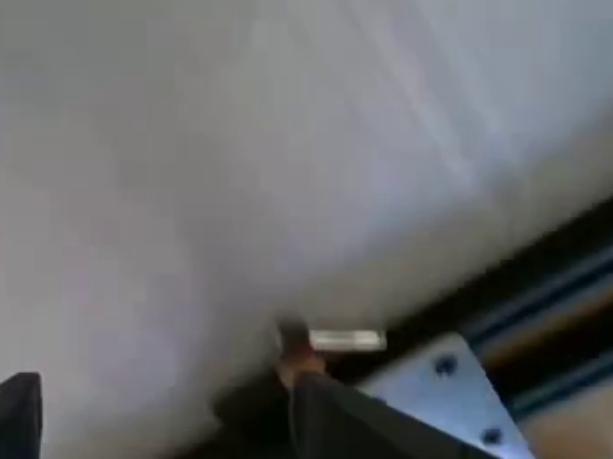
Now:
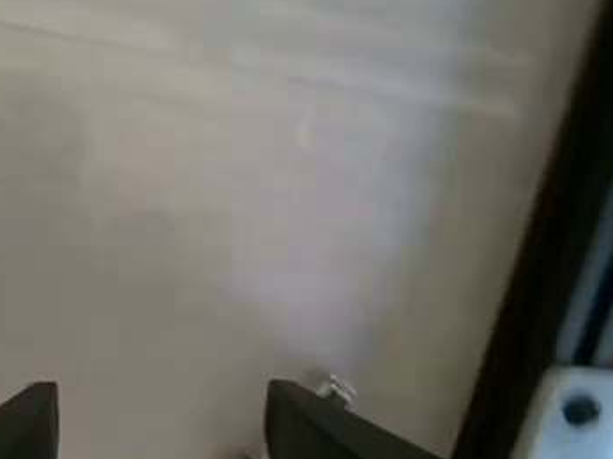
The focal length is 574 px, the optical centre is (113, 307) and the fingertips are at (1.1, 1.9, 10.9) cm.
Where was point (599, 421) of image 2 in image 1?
[454, 372]
